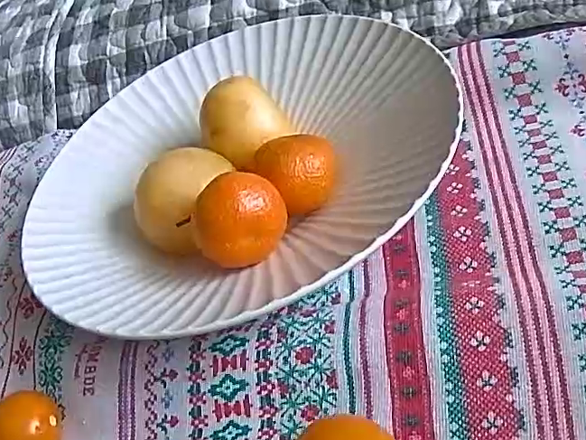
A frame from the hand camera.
2.5 cm of clearance, enough for the orange at pixel column 238, row 220? (Y/N)
N
Between the orange at pixel column 238, row 220 and the white ribbed plate at pixel column 368, row 86, which is further from where the shot was taken?
the white ribbed plate
